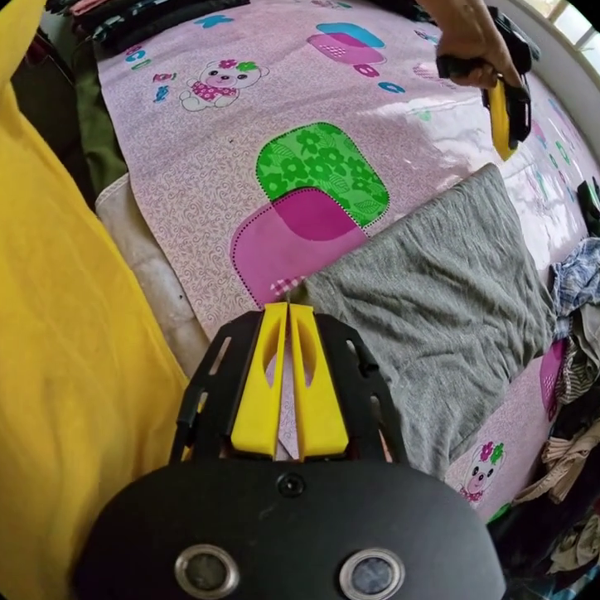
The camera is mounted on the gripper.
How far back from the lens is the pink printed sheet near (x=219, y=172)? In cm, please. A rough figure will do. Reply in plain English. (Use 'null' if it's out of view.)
Roughly 22 cm from the viewpoint.
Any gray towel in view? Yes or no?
Yes
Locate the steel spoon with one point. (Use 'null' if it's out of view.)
null
